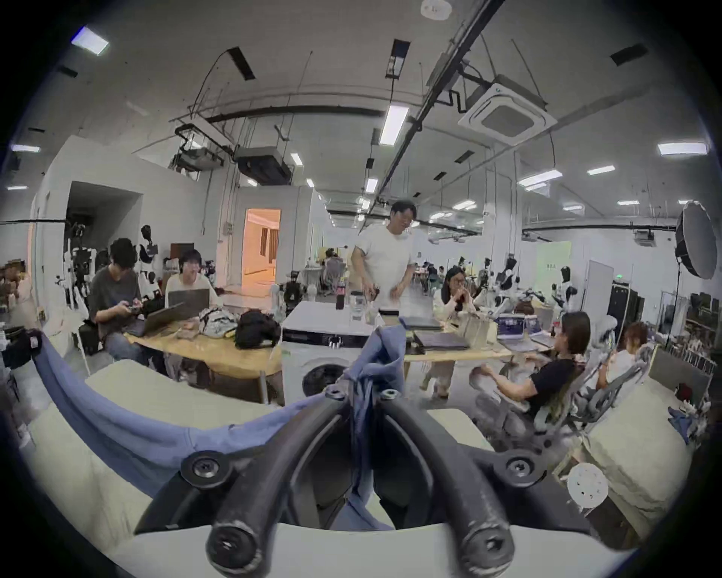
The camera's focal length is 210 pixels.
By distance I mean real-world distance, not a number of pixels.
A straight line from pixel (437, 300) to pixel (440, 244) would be 20.7ft long.
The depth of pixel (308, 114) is 14.9ft.
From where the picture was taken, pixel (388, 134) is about 10.0ft away.
